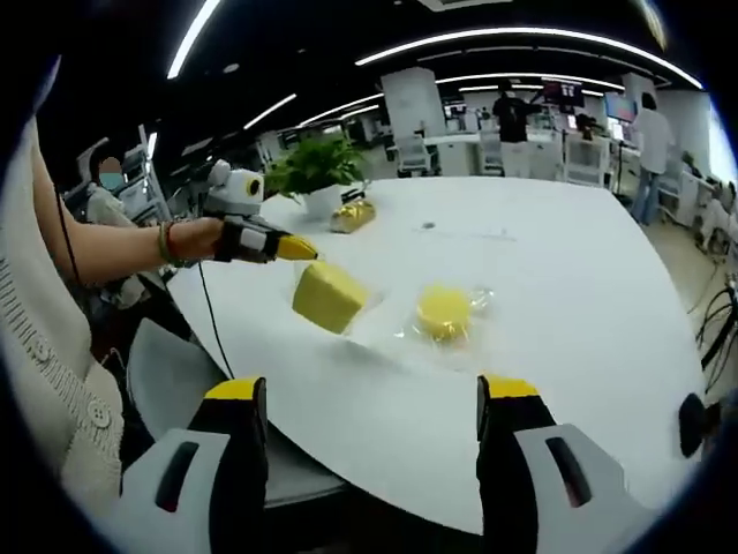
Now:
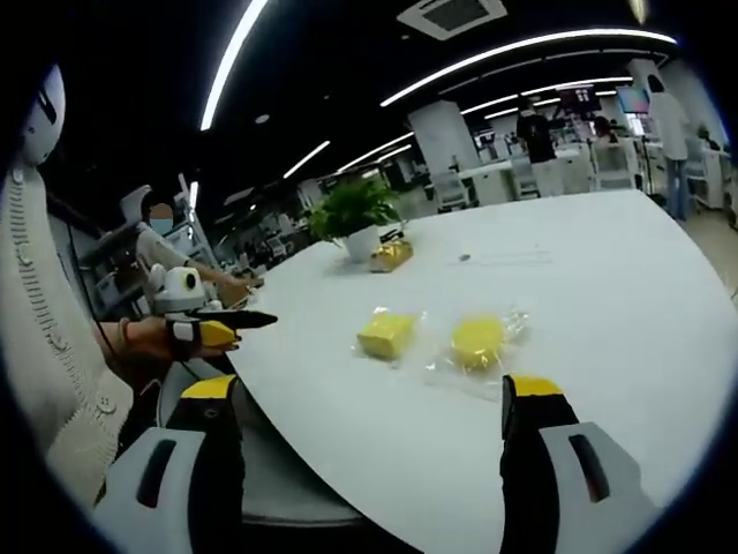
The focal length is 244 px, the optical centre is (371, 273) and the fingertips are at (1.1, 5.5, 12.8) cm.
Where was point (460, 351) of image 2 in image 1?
[429, 322]
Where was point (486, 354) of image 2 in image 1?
[453, 326]
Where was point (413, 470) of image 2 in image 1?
[391, 437]
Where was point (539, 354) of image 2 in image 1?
[504, 331]
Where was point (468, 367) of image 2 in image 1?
[436, 337]
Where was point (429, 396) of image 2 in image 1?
[399, 364]
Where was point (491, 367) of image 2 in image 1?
[458, 339]
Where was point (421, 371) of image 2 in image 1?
[389, 338]
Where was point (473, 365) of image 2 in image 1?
[441, 335]
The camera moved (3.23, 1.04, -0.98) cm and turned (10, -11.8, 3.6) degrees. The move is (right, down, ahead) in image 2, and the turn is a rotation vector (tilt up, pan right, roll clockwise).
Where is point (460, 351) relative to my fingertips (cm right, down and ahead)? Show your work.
In image 1: (429, 322)
Lens distortion: too large to triangulate
Estimated depth ≈ 30.1 cm
Right of the camera ≈ 12.1 cm
Down from the camera ≈ 10.5 cm
From the fingertips = (right, down, depth) - fingertips = (12.1, 10.5, 30.1) - (1.1, 5.5, 12.8) = (11.0, 5.0, 17.3) cm
Between the fingers? no
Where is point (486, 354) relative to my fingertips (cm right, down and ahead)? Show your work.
In image 1: (453, 326)
Lens distortion: too large to triangulate
Estimated depth ≈ 27.7 cm
Right of the camera ≈ 14.8 cm
Down from the camera ≈ 10.5 cm
From the fingertips = (right, down, depth) - fingertips = (14.8, 10.5, 27.7) - (1.1, 5.5, 12.8) = (13.7, 5.0, 14.9) cm
Between the fingers? no
